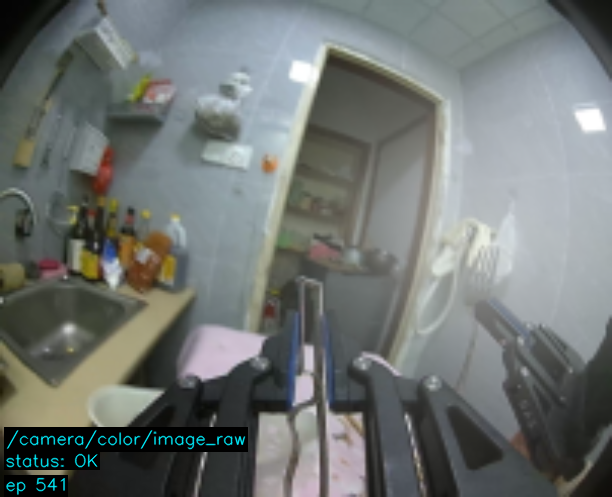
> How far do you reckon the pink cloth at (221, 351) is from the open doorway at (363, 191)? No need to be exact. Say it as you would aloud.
Two hundred one centimetres.
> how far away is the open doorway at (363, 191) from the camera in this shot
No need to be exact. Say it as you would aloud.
Two hundred twelve centimetres.
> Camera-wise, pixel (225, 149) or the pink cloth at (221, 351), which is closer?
The pink cloth at (221, 351).
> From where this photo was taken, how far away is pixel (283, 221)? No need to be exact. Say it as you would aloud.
Two hundred eighteen centimetres.
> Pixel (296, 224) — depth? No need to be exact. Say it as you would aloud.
Two hundred twenty centimetres.
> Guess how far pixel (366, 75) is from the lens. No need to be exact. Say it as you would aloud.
Ninety-three centimetres.
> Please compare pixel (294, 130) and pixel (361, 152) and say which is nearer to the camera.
Pixel (294, 130).
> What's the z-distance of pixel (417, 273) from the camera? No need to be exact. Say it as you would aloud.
One hundred three centimetres.
